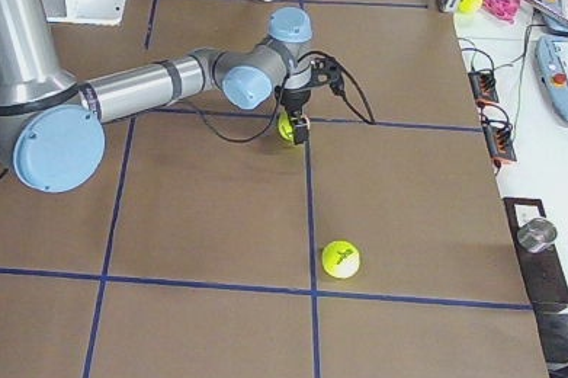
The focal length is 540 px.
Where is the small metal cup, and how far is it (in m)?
(535, 236), 1.079 m
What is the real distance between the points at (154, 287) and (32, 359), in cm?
24.3
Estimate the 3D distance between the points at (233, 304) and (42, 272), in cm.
36.8
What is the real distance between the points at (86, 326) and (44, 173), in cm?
43.6
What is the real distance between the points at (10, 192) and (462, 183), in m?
0.954
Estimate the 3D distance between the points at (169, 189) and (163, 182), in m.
0.022
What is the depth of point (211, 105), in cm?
125.8
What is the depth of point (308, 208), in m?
1.104
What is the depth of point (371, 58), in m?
1.347
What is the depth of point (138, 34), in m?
1.392
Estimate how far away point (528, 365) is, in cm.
93.3
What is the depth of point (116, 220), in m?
1.090
